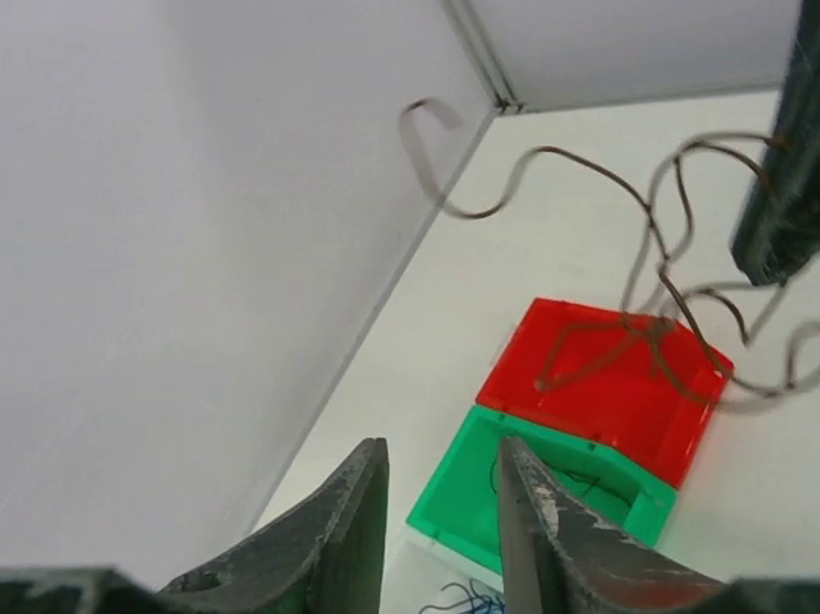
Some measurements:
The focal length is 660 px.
1. Is the green plastic bin at 616,487 left or right of the gripper, and by how much? Reply in plain English.
Lining my fingers up with the green plastic bin at 616,487 takes a sideways move of 139 mm to the right.
2. From where this photo was taken, how far away is the green plastic bin at 616,487? Reply in plain English.
The camera is separated from the green plastic bin at 616,487 by 534 mm.
